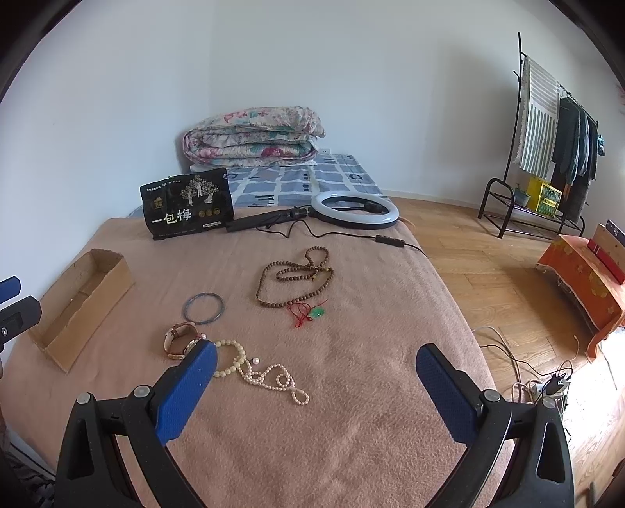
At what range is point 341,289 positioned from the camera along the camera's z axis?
0.405 metres

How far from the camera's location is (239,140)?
3.487ft

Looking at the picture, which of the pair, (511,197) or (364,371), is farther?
(511,197)

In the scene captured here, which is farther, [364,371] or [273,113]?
[273,113]

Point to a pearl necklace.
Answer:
[274,378]

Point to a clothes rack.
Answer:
[547, 136]

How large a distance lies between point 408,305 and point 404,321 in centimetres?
3.8

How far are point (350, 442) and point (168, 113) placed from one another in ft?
4.635

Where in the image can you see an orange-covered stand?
(585,281)

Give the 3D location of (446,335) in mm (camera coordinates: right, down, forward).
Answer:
(206, 101, 324)

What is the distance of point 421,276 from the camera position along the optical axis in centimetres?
44.6

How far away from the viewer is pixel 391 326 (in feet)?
1.132

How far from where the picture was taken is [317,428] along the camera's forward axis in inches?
8.81

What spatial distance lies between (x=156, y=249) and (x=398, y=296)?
55.2 centimetres

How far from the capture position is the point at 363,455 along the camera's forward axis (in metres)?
0.197

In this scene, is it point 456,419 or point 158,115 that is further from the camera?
point 158,115

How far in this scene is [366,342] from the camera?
1.052 ft

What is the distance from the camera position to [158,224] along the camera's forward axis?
0.509 m

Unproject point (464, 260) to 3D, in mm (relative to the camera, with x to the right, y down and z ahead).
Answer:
(792, -54, 1096)

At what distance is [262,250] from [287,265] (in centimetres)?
7.7
